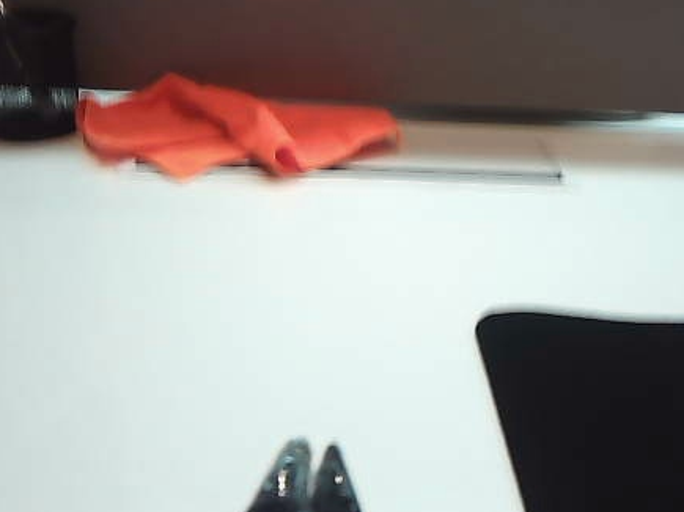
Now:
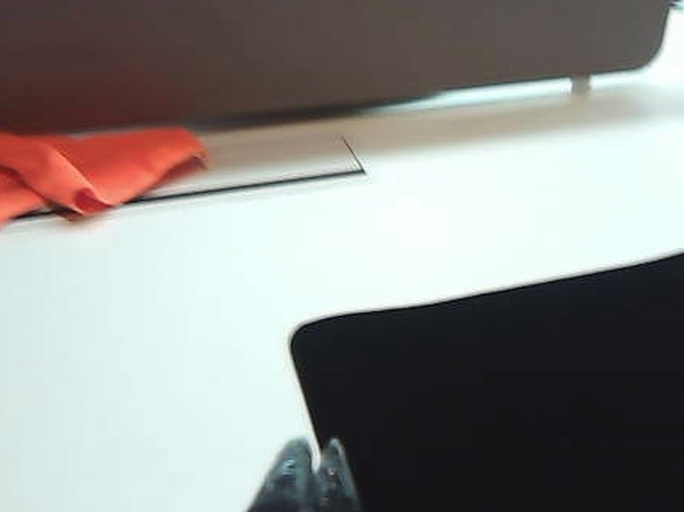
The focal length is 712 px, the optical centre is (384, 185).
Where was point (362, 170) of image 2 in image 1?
[559, 178]
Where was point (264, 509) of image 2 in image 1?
on the gripper
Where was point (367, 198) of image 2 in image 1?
[560, 207]
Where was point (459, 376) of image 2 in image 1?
[671, 403]
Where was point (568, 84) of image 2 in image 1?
out of view
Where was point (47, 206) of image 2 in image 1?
[249, 160]
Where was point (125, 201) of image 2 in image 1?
[320, 167]
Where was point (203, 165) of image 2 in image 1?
[396, 148]
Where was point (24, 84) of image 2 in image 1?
[245, 45]
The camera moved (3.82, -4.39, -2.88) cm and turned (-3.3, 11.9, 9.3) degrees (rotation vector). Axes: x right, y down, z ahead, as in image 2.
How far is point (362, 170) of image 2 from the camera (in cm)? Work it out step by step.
Match in image 1: (559, 178)
Lens distortion: small
Corrected for the turn = (559, 178) rotated by (3.3, -11.9, -9.3) degrees = (402, 122)
Shift in y = 122 - 170 = -48 px
Pixels from centre = 122 - 185 = -63 px
Depth = (focal length * move down - pixels from centre * move ahead) / shift = (712 * (-4.39) - (-63) * (-2.88)) / (-48) = (-3125.68 - 181.44) / (-48) = -3307.12 / (-48) = 68.9 cm
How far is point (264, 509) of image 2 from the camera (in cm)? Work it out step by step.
Match in image 1: it moves with the camera, so can't triangulate
Depth by eye ~ 8.3 cm
